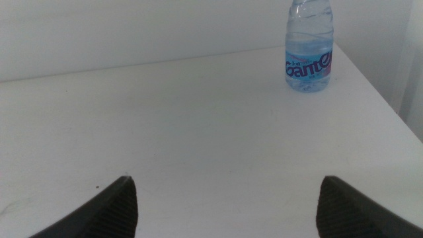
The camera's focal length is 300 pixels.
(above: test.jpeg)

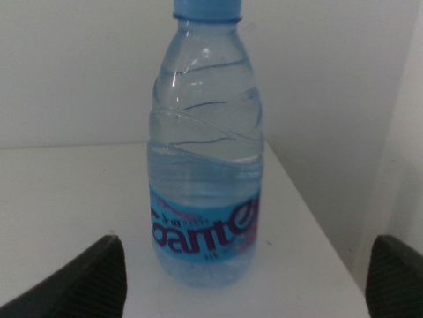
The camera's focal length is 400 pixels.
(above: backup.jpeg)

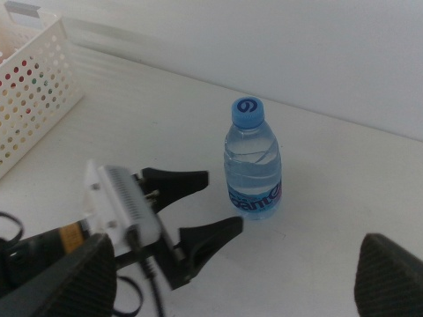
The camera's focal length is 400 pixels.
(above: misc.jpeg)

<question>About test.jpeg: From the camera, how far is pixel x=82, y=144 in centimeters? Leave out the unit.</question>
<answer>41.7</answer>
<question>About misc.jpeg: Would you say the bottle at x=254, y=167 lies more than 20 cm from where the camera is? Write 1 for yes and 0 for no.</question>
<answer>1</answer>
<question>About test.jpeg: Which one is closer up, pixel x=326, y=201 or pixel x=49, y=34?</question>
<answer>pixel x=326, y=201</answer>
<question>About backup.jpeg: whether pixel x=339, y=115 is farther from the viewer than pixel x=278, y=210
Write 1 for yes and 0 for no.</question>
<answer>1</answer>
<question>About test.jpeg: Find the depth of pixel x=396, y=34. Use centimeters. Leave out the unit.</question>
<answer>59.5</answer>
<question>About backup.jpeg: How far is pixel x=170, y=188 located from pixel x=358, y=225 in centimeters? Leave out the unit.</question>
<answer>38.4</answer>
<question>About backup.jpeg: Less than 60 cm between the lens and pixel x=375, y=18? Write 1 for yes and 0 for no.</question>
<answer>1</answer>
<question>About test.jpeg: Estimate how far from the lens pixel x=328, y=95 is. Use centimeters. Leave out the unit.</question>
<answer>43.6</answer>
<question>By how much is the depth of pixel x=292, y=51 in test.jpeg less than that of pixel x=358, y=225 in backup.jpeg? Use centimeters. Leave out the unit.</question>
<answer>9.9</answer>
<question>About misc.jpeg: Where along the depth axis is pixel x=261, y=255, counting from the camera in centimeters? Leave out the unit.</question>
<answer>45.4</answer>
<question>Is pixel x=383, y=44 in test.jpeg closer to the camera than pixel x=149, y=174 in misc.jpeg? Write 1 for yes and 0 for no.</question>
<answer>0</answer>
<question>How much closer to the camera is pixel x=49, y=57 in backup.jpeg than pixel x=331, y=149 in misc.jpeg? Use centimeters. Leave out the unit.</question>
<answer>18.9</answer>
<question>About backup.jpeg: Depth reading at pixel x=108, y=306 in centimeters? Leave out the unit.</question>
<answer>10.5</answer>
